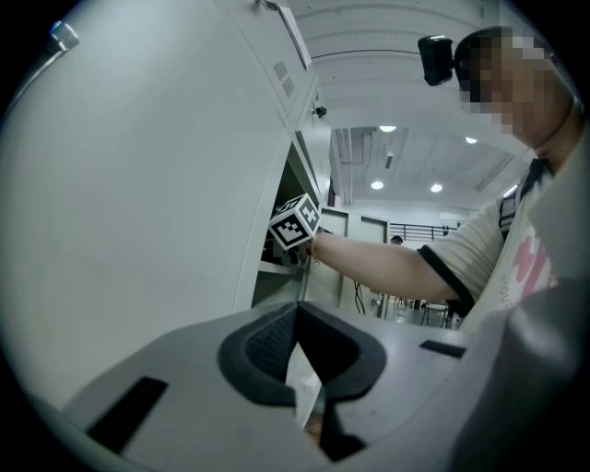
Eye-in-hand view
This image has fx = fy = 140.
The camera is separated from the spot at pixel 188,262 by 3.3 inches.
Measured from the camera, the spot at pixel 415,243 is 177.0 inches away.
Between the spot at pixel 186,197 and the spot at pixel 245,164, the more distant from the lens is the spot at pixel 245,164.
The nearer to the camera, of the spot at pixel 351,260 and the spot at pixel 235,124, is the spot at pixel 235,124.
